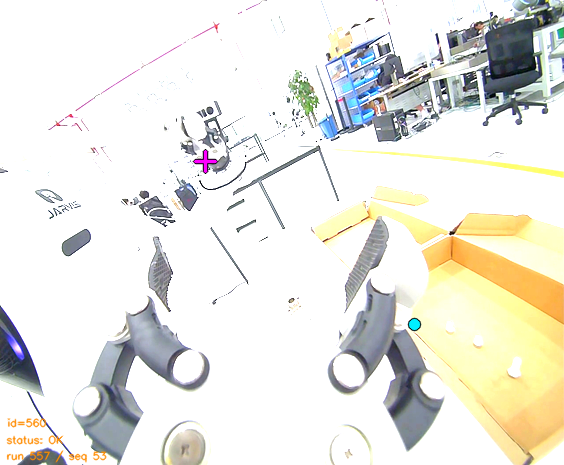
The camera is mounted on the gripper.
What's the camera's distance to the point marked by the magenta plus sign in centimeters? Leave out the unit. 48.2
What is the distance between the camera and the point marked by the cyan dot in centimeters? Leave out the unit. 38.4
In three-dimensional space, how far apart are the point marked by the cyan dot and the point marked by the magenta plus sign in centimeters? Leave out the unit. 54.5
